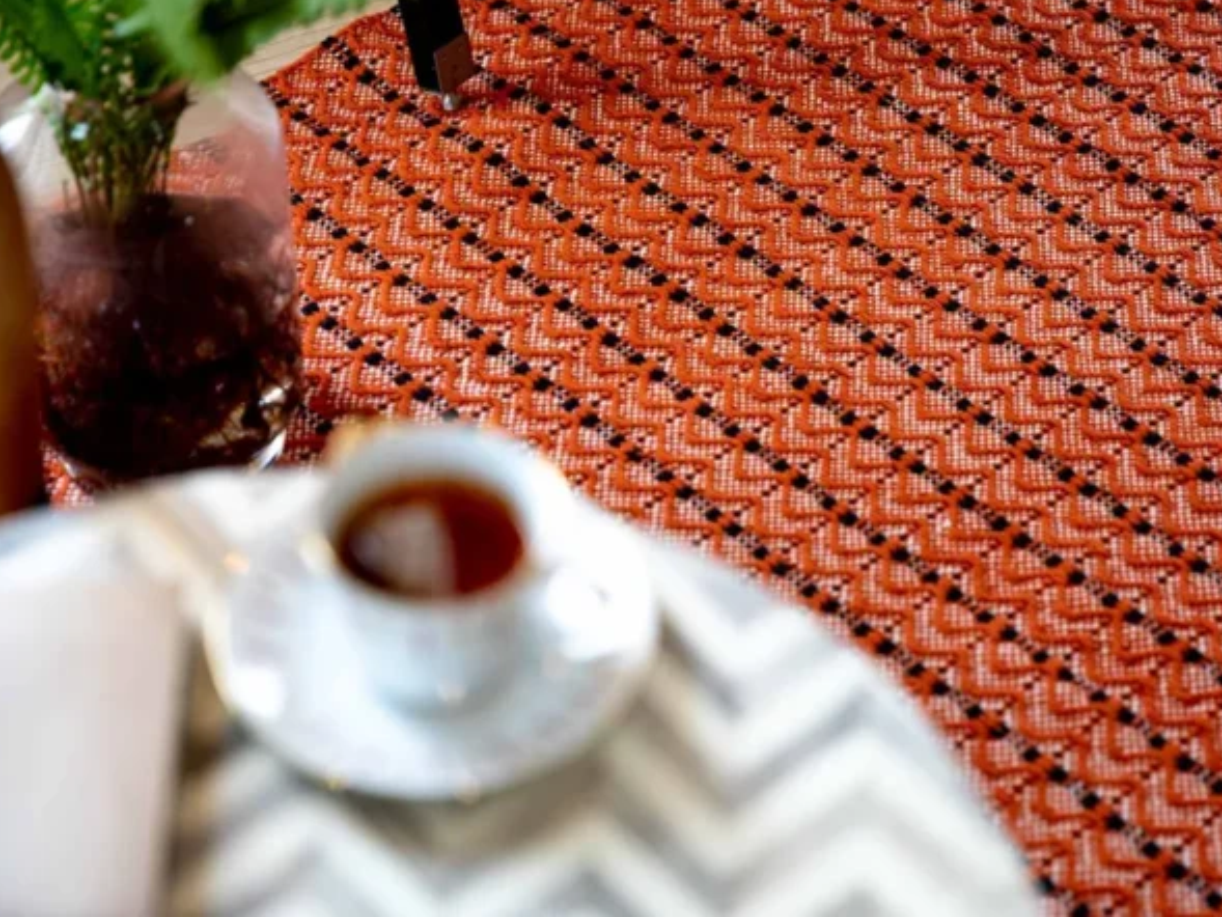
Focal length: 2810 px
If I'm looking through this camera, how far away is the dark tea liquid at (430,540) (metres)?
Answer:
0.976 m.
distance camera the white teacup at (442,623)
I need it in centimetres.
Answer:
94.1 cm.
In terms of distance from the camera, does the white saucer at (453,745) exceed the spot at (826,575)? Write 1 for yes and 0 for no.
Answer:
0
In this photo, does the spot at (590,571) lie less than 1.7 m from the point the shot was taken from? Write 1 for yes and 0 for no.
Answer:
1
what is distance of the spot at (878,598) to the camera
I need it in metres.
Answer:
1.417 m.
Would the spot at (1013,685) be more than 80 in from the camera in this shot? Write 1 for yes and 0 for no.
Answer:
0
